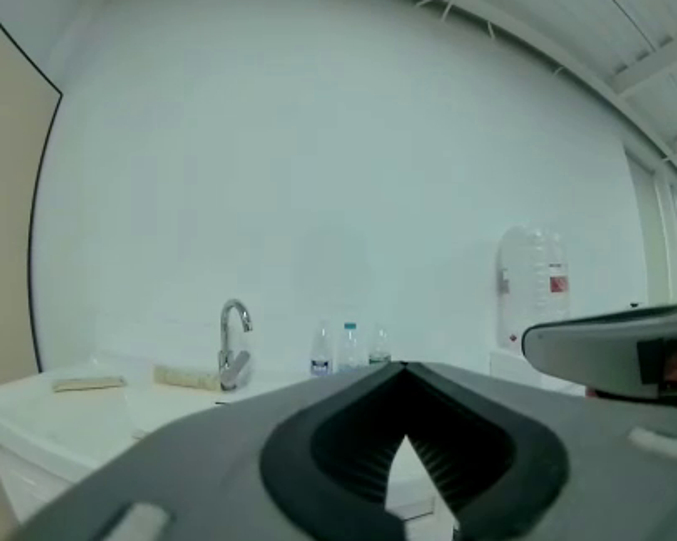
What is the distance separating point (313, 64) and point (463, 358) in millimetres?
1332

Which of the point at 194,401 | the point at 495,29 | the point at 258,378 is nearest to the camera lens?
the point at 194,401

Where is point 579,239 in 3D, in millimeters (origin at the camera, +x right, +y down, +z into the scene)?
(1316, -137, 988)

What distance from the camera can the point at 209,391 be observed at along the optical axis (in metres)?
0.69

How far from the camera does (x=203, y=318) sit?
0.78 m

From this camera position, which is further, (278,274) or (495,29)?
(495,29)

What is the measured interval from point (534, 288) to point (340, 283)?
26.53 inches

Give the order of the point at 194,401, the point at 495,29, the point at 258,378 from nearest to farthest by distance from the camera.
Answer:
the point at 194,401, the point at 258,378, the point at 495,29

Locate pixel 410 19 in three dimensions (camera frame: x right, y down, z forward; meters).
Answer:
(0.309, -1.355, 0.929)

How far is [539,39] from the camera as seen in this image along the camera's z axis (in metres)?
0.87

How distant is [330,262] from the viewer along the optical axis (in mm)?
834

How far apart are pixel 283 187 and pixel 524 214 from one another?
1048 millimetres

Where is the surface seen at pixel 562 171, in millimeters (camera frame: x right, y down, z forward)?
(1256, -552, 998)

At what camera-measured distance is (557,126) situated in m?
1.02

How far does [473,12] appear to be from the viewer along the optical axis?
86.8cm

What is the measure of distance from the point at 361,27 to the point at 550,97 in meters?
1.31

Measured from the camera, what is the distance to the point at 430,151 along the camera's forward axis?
2.938 ft

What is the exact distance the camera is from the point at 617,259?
1.04 metres

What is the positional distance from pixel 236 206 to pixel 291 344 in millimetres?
473

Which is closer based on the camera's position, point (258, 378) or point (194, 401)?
point (194, 401)

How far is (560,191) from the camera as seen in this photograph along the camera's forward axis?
98.7 centimetres

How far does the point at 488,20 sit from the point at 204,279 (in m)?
1.98

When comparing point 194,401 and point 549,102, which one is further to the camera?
point 549,102
